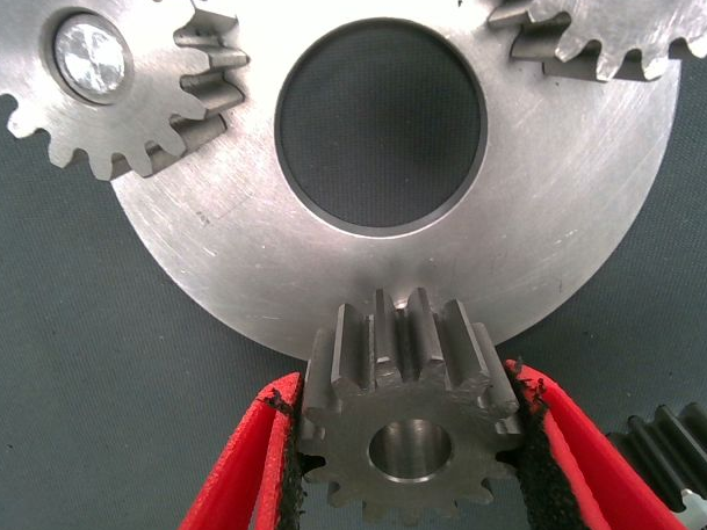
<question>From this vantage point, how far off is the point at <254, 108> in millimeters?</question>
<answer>Roughly 103 millimeters.</answer>
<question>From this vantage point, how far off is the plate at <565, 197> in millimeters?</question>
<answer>Roughly 110 millimeters.</answer>
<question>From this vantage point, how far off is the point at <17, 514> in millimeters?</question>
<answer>Roughly 181 millimeters.</answer>
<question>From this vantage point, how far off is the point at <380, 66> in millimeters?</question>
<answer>Roughly 105 millimeters.</answer>
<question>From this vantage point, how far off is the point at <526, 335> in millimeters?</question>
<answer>Roughly 137 millimeters.</answer>
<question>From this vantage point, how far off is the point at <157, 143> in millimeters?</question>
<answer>Roughly 81 millimeters.</answer>
